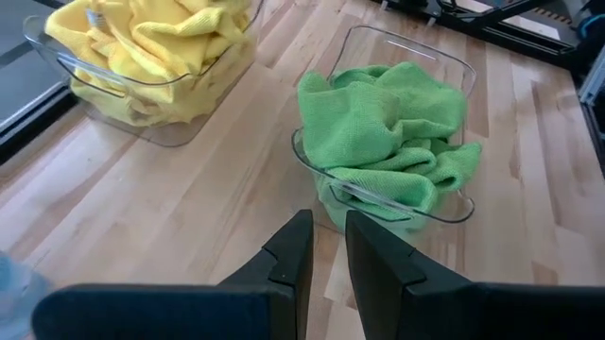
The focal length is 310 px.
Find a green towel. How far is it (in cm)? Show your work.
Position in the image: (383, 114)
Edges: (298, 90), (477, 161)
Size in the image = sqrt((477 - 298)**2 + (161 - 90)**2) = 193 px
Physical size ~ 18.8 cm
Distance from the camera = focal length * physical size / size in the image = 310 * 18.8 / 193 = 30.2 cm
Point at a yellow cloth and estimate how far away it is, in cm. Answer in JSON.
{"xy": [161, 42], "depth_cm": 29.9}
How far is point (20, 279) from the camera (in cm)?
23.0
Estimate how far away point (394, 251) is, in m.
0.073
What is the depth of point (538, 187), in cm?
43.2
